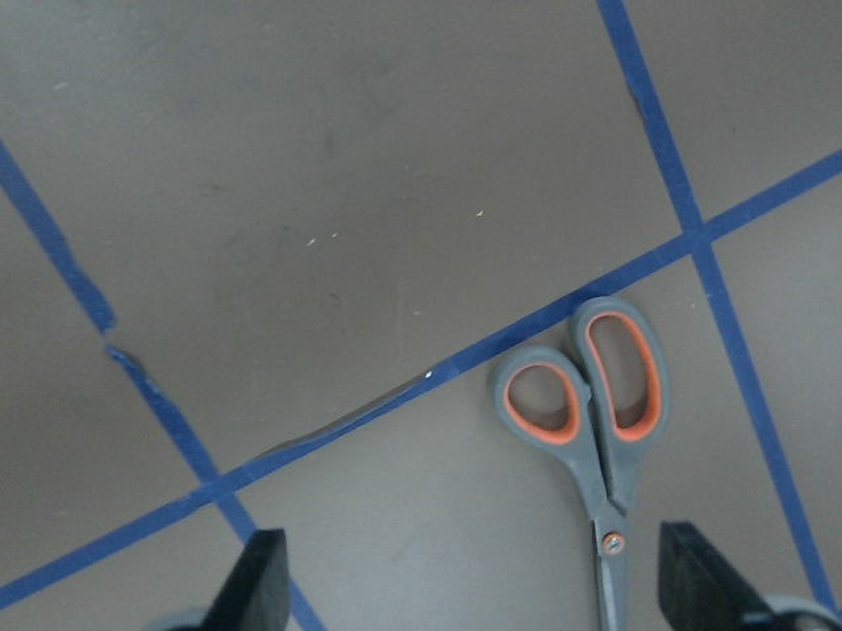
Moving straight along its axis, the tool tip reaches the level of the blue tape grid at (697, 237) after 119 millimeters.
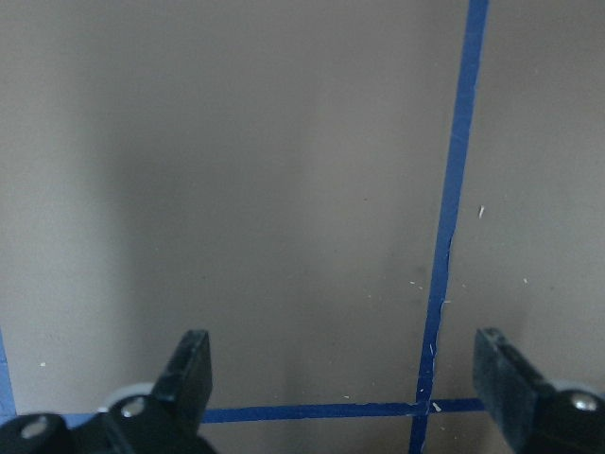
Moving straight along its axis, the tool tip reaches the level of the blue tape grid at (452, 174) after 84 millimeters.
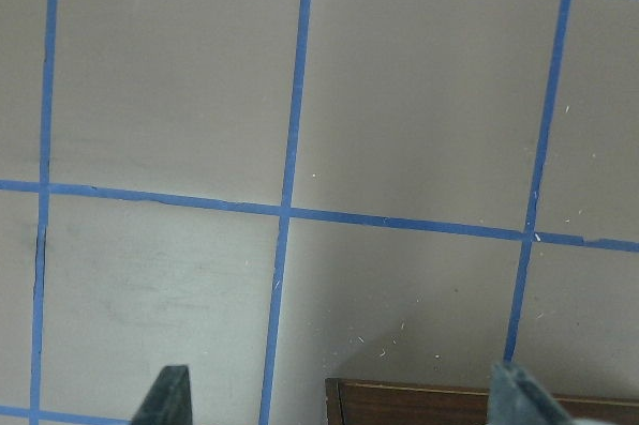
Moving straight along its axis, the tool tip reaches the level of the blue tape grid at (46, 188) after 341 millimeters.
